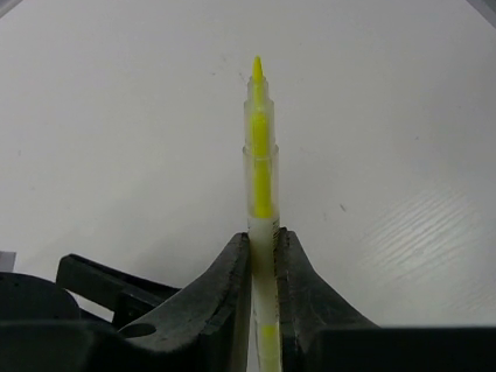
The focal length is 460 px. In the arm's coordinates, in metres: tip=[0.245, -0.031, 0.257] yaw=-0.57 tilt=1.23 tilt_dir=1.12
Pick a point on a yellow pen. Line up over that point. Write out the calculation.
Yellow pen: at (260, 151)
Spot straight below the gripper: (266, 243)
Error right in the image ≈ 0.008 m
Error up in the image ≈ 0.021 m
Image right, in the arm's axes = (cos(yaw), sin(yaw)) = (cos(-0.57), sin(-0.57)) = (0.842, -0.540)
Image up, in the arm's axes = (-sin(yaw), cos(yaw)) = (0.540, 0.842)
Move = error right × image right + error up × image up = 0.008 × (0.842, -0.540) + 0.021 × (0.540, 0.842) = (0.018, 0.013) m
Goal = tip + move = (0.245, -0.031) + (0.018, 0.013) = (0.263, -0.018) m
Length of the move = √(0.018² + 0.013²) = 0.022 m
Lined up before the move (within 0.02 m)? 0.022 ≥ 0.02, so no
